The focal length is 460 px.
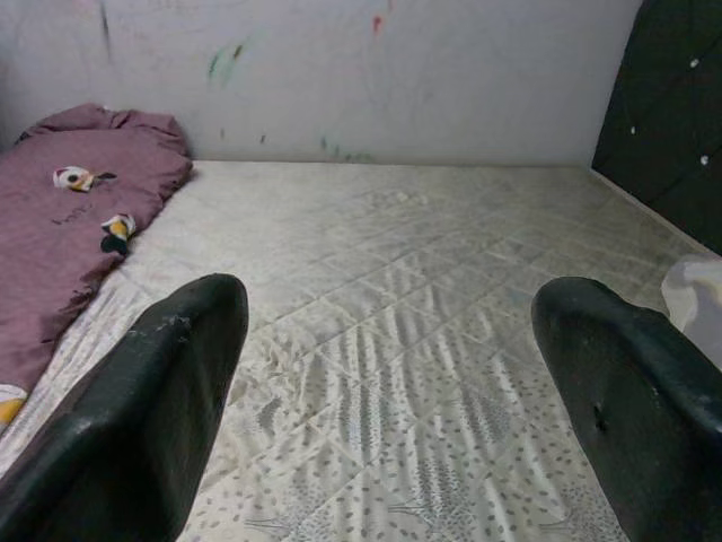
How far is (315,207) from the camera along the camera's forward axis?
1.102 meters

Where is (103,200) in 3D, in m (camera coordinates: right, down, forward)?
(-0.586, -0.160, 1.019)

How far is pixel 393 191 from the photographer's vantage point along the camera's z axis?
1.206 metres

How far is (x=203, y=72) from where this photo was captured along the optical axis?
49.45 inches

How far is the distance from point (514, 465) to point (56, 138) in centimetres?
130.9

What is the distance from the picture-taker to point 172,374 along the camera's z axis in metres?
0.066

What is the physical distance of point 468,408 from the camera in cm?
58.9

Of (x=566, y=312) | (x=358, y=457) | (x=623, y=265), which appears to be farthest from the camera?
(x=623, y=265)

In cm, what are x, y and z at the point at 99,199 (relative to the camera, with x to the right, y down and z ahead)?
(-59.7, -16.4, 102.5)

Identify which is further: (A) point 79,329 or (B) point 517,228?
(B) point 517,228

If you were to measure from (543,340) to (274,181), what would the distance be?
119.5cm

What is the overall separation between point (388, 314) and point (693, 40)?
951 millimetres

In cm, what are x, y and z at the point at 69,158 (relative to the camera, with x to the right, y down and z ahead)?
(-73.6, -28.2, 113.2)

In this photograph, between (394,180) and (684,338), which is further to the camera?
(394,180)

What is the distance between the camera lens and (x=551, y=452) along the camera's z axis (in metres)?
0.537

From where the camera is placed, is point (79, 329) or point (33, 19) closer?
point (79, 329)

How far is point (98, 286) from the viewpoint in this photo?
78.9 centimetres

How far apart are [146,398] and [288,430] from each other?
52.2cm

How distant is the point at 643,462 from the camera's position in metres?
0.067

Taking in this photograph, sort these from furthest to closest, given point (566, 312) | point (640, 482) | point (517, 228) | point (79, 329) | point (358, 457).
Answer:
point (517, 228)
point (79, 329)
point (358, 457)
point (566, 312)
point (640, 482)

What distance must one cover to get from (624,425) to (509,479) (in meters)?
0.494

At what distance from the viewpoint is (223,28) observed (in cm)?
120.5

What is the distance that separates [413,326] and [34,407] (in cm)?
51.9
